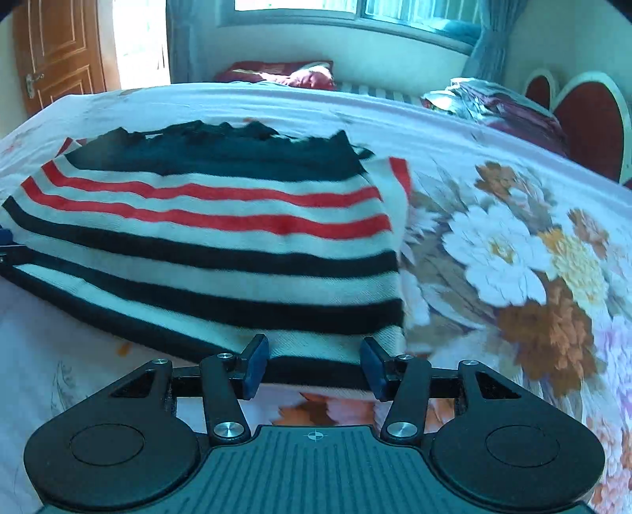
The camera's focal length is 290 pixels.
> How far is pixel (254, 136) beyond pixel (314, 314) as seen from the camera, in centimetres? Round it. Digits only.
16
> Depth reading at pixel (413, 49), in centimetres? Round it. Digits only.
137
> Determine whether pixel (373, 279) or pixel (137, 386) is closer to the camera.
pixel (137, 386)
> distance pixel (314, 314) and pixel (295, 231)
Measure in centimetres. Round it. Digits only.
7
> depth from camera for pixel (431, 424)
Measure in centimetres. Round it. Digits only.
14
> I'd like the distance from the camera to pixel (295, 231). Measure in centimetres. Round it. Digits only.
21
